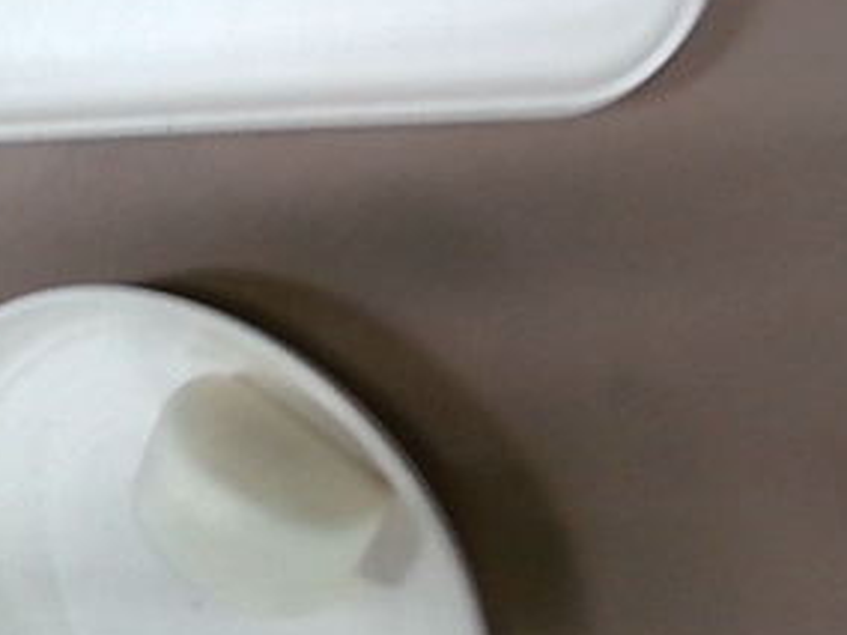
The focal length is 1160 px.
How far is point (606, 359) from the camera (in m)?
0.265
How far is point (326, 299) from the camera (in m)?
0.289
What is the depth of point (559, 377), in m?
0.271
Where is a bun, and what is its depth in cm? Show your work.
Pixel: (272, 490)
Edge pixels: (155, 427), (354, 569)
Size in the image = sqrt((354 - 155)**2 + (569 - 427)**2) = 244 px
True size ~ 5.9 cm
Depth = focal length * true size / size in the image = 1160 * 5.9 / 244 = 28.0 cm
